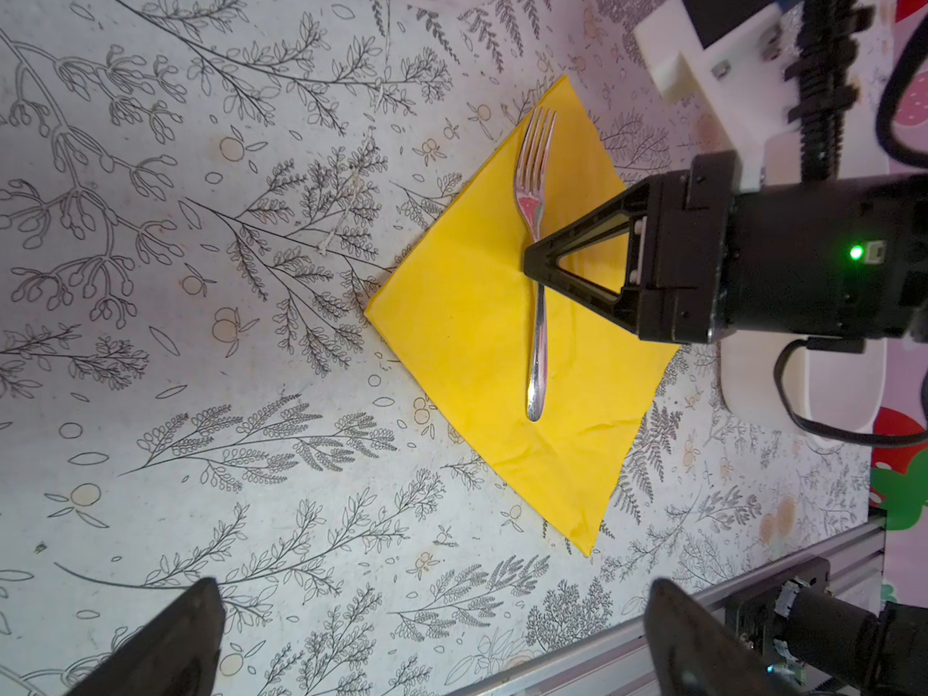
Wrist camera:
**Question:** Say right or left: where are the gripper jaws relative to the yellow napkin seen at (478,350) in the photo? Format: JSON
**Answer:** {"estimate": "left"}

**Question:** To narrow the gripper's gap from the fork seen at (536,343), is a move to the left or to the right needed? Format: JSON
**Answer:** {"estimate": "right"}

**Question:** Assess: does a 10cm forward motion of the gripper leave the fingertips short of the fork seen at (536,343)? Format: JSON
**Answer:** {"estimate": true}

